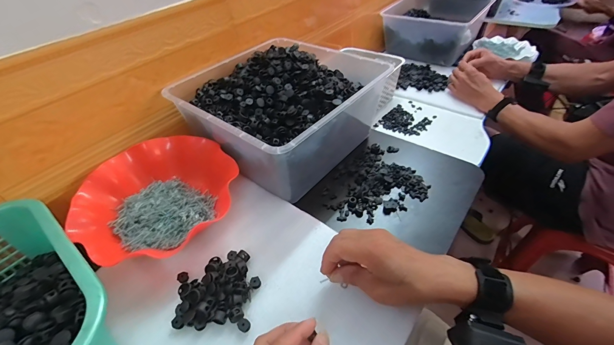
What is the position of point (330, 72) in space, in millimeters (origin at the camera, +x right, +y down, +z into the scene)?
(48, -203, 587)

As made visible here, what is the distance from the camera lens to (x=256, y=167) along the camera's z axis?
1.478ft

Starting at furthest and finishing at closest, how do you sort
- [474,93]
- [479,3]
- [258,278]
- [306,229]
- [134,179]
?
[479,3]
[474,93]
[134,179]
[306,229]
[258,278]

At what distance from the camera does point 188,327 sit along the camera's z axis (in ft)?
1.12

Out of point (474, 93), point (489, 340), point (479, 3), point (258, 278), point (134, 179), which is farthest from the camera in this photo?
point (479, 3)

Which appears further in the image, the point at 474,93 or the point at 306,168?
the point at 474,93

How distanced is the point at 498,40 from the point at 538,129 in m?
0.61

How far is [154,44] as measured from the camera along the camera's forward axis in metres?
0.47

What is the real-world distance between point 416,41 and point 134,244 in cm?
104.7

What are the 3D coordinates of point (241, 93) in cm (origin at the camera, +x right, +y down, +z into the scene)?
(-11.9, -14.5, 52.6)

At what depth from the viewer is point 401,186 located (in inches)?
19.09

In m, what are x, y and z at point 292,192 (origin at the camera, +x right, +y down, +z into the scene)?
(-0.022, 0.031, 0.454)

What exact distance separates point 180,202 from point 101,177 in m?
0.13

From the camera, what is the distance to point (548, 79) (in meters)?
0.85

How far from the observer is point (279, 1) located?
65.9 centimetres

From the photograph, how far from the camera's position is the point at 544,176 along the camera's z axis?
78.5cm

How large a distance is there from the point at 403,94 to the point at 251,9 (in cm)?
52.0

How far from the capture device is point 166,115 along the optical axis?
522 millimetres

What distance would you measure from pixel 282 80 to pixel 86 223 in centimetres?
38.6

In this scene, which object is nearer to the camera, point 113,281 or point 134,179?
point 113,281

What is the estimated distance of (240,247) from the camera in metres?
0.41

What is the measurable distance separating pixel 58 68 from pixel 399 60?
0.78 meters
